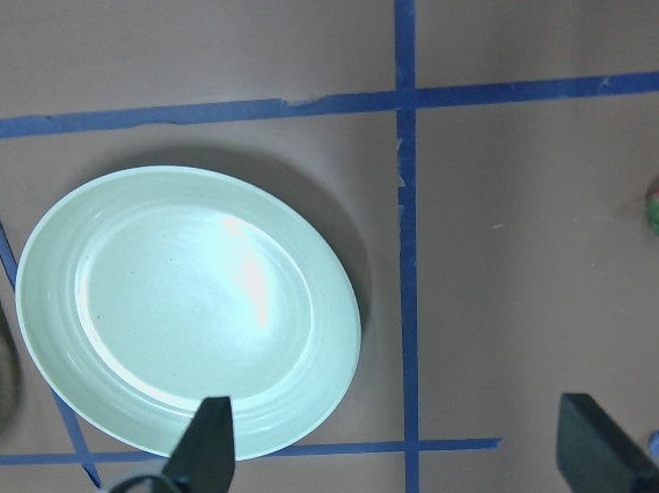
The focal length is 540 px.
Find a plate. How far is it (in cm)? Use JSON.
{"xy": [175, 286], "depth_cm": 31.9}
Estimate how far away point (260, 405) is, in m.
0.353
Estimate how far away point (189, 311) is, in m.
0.327
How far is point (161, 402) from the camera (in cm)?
35.5
